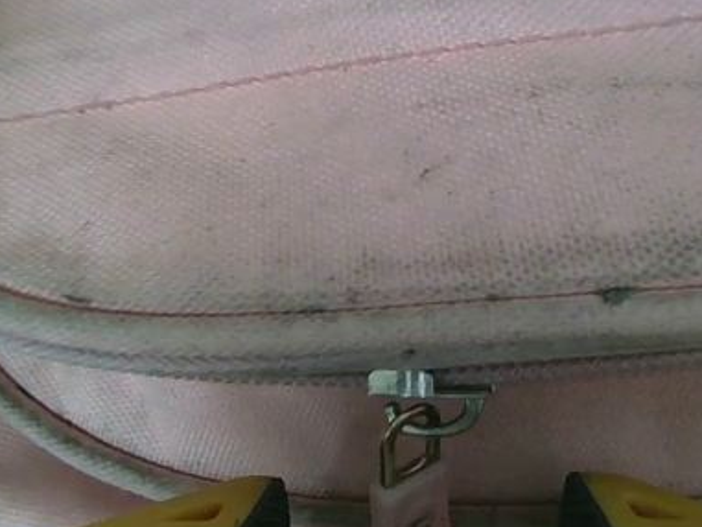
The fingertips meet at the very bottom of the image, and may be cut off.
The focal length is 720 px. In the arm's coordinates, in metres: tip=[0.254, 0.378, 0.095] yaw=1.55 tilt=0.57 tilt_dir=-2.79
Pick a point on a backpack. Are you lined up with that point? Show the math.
Backpack: at (583, 131)
Going straight down, the gripper lands at: (436, 522)
Gap right in the image ≈ 0.020 m
Gap up in the image ≈ 0.049 m
Image right, in the arm's axes = (cos(yaw), sin(yaw)) = (cos(1.55), sin(1.55)) = (0.021, 1.000)
Image up, in the arm's axes = (-sin(yaw), cos(yaw)) = (-1.000, 0.021)
Move = gap right × image right + gap up × image up = 0.020 × (0.021, 1.000) + 0.049 × (-1.000, 0.021) = (-0.049, 0.021) m
Goal = tip + move = (0.254, 0.378) + (-0.049, 0.021) = (0.205, 0.399) m
Distance to move = √((-0.049)² + 0.021²) = 0.053 m
Lined up (within 0.02 m)? 0.053 ≥ 0.02, so no
